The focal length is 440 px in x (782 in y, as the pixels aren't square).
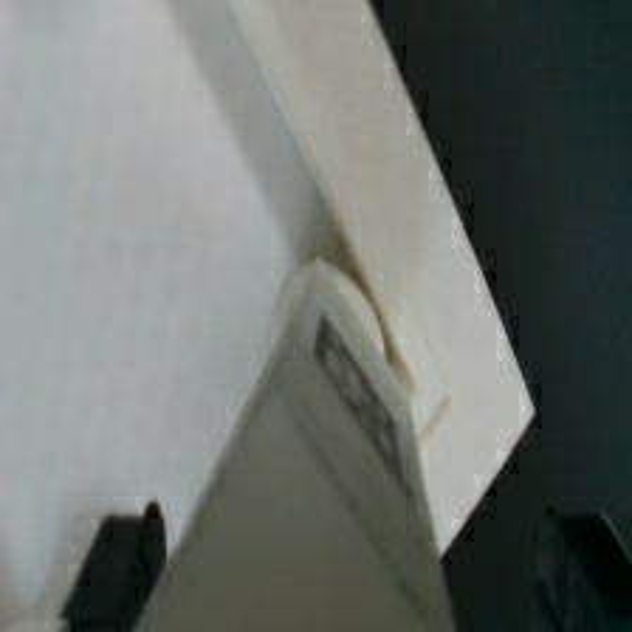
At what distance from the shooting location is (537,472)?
6.75 inches

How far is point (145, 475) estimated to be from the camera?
0.150 metres

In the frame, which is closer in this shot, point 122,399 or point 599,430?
point 122,399

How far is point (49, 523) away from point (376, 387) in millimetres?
122

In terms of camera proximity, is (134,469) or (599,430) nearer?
(134,469)

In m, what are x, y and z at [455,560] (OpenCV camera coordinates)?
(0.052, 0.054, 0.171)

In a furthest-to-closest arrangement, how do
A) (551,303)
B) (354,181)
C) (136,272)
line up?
1. (551,303)
2. (136,272)
3. (354,181)

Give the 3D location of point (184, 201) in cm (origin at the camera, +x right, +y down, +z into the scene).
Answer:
(-4.4, -2.0, 14.4)

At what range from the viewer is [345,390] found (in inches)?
3.03

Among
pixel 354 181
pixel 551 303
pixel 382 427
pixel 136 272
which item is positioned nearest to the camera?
pixel 382 427

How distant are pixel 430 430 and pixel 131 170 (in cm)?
10.3

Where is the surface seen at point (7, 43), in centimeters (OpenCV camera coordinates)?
(-9.4, -4.5, 13.3)

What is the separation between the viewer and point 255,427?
5.6 centimetres

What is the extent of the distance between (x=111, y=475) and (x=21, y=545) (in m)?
0.032

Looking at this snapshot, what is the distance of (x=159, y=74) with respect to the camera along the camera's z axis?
0.139 metres

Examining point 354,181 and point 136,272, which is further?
point 136,272

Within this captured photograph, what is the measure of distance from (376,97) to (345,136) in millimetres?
10

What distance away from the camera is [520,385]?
5.37 inches

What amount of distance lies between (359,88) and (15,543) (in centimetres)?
13.8

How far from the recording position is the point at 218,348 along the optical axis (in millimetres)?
150

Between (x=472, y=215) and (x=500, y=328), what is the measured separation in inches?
1.30

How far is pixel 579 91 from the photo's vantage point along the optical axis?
158mm

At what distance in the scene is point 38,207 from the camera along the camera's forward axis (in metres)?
0.139
